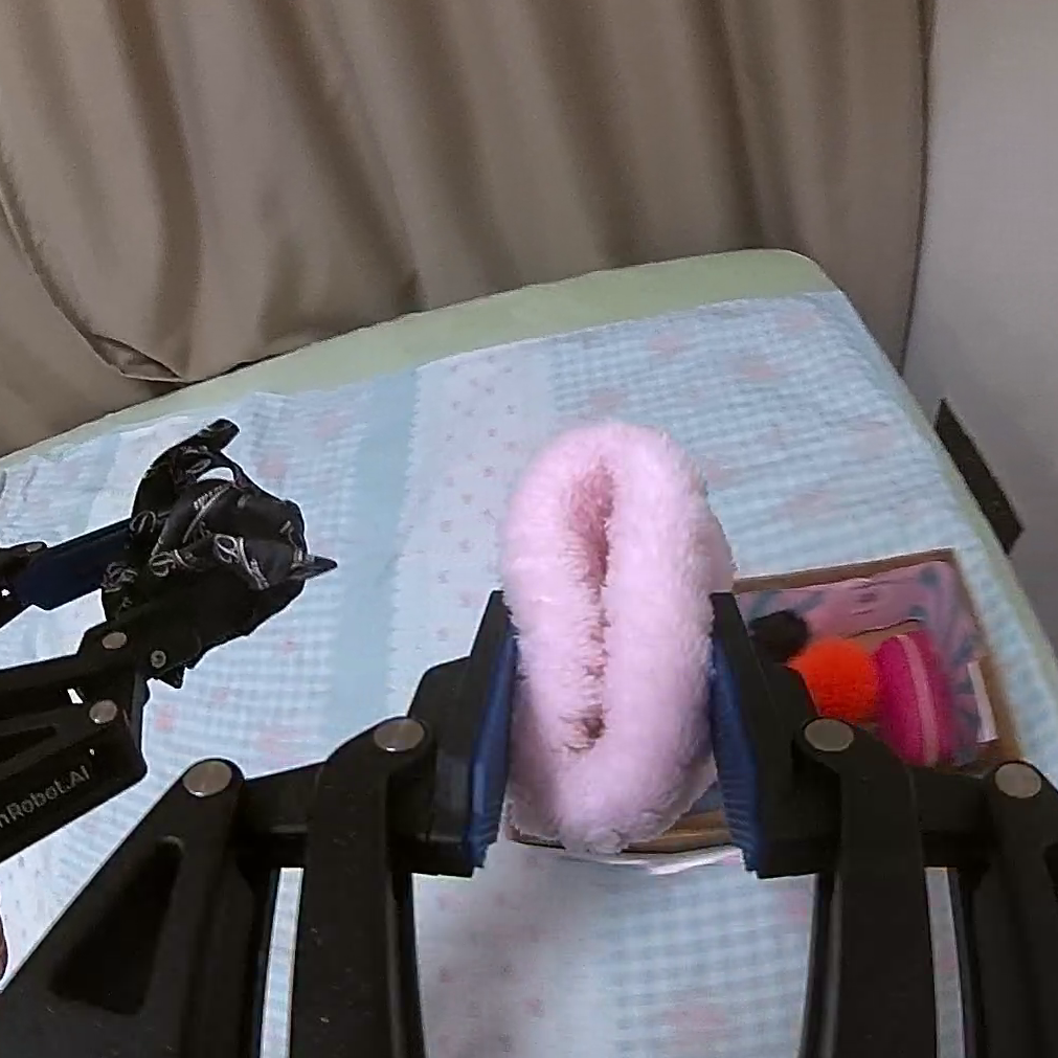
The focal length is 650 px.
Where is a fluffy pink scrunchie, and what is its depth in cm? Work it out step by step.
Pixel: (585, 587)
Edge pixels: (518, 641), (710, 634)
Span in pixels = sqrt((710 - 518)**2 + (641 - 634)**2) = 192 px
Physical span ~ 3.4 cm
Distance = focal length * physical span / span in pixels = 650 * 3.4 / 192 = 11.5 cm
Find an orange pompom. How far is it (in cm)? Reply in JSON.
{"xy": [841, 677], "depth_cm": 40.5}
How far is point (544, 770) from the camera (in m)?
0.100
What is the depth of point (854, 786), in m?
0.070
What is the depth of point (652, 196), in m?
0.890
